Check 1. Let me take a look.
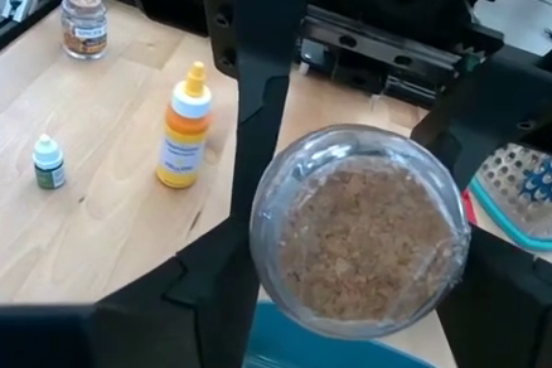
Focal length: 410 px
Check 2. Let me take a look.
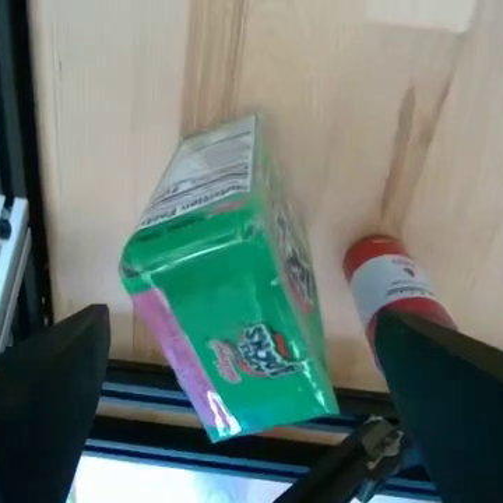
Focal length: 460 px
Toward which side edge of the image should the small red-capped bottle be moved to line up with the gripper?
left
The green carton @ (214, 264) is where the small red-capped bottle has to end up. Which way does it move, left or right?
left
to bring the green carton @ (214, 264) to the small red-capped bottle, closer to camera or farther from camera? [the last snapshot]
farther
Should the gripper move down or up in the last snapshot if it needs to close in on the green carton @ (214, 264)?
up
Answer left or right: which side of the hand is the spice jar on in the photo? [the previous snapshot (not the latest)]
left
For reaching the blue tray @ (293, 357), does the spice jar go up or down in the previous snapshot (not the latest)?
down
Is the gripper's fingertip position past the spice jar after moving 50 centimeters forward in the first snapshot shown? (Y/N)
Y
